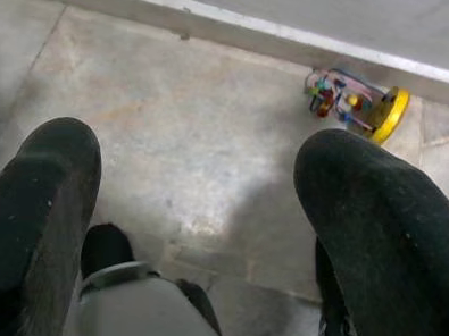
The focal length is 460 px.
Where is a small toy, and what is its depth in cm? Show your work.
Location: (371, 111)
Edge pixels: (307, 77), (399, 120)
Size in pixels = √((399 - 307)² + (120 - 77)²) = 102 px
Actual size ≈ 13.8 cm
Depth = focal length · actual size / size in pixels = 460 · 13.8 / 102 = 62.2 cm
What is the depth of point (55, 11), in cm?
66.0
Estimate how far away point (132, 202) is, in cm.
63.4
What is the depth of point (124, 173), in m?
0.638
